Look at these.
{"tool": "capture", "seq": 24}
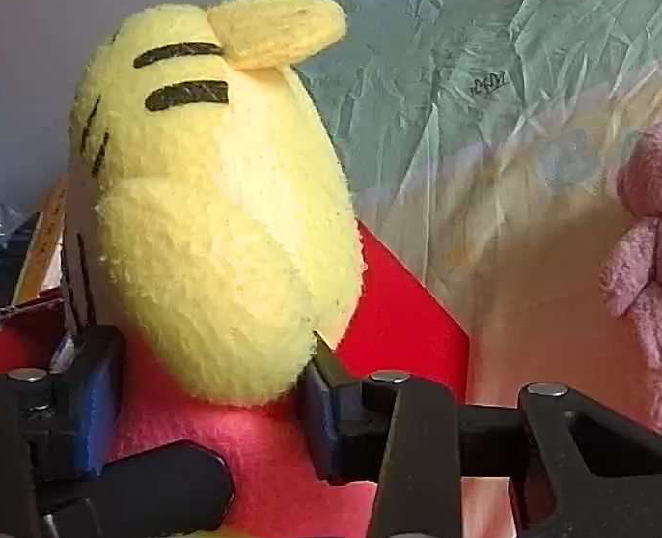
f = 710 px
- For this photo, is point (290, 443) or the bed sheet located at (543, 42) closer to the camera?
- Looks like point (290, 443).
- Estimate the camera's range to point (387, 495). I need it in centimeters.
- Its depth is about 7.2 centimetres.
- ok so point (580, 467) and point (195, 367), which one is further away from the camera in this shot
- The more distant is point (195, 367).
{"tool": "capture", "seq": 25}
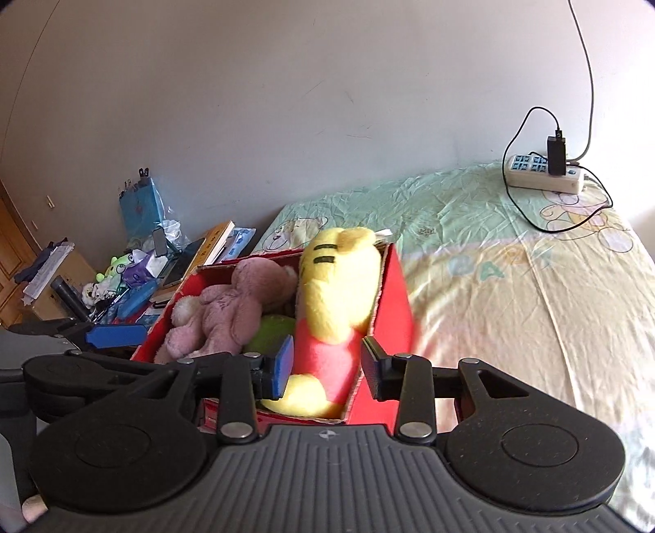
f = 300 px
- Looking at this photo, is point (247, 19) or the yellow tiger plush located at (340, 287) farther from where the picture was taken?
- Point (247, 19), by depth.
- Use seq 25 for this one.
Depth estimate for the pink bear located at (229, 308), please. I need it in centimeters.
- The camera is 29.0 centimetres from the pink bear located at (229, 308).
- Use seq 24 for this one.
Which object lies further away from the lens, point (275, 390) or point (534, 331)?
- Point (534, 331).
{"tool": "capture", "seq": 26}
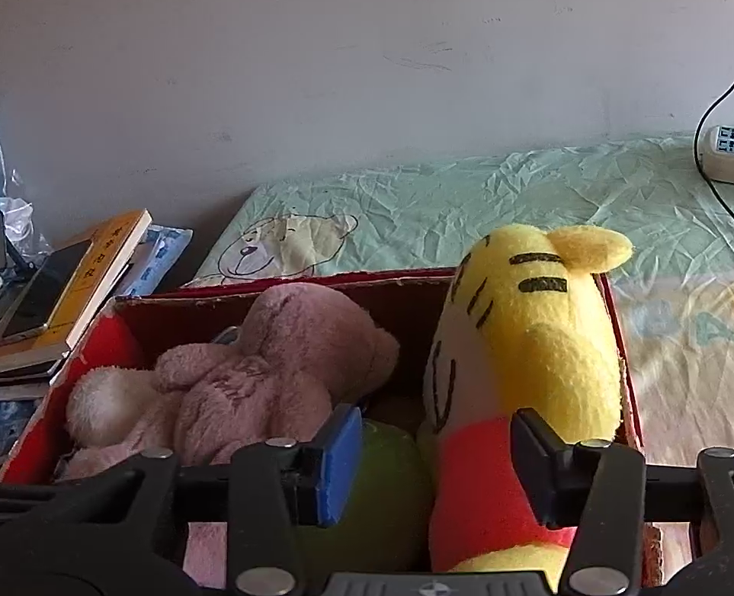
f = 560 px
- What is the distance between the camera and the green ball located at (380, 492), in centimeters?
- Somewhere near 22.4 centimetres.
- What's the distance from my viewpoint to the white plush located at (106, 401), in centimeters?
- About 25.7 centimetres.
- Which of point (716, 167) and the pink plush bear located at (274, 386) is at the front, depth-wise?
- Looks like the pink plush bear located at (274, 386).
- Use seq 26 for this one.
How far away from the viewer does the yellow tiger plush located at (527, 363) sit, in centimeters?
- Looks like 17.2 centimetres.
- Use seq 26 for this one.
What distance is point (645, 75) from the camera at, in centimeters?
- Roughly 58.9 centimetres.
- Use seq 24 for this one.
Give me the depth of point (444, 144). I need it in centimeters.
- Close to 49.1 centimetres.
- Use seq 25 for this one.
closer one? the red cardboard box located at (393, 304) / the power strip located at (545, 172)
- The nearer one is the red cardboard box.
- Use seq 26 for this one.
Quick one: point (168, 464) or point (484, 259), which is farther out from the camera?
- Probably point (484, 259).
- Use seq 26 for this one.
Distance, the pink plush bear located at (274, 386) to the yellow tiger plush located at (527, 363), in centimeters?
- Roughly 10.6 centimetres.
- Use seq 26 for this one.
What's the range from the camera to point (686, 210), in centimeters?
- About 50.1 centimetres.
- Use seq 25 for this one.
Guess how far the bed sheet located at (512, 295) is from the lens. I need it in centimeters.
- About 33.9 centimetres.
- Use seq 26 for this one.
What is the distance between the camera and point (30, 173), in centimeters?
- Maybe 80.0 centimetres.
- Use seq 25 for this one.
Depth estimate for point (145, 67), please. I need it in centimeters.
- Close to 62.0 centimetres.
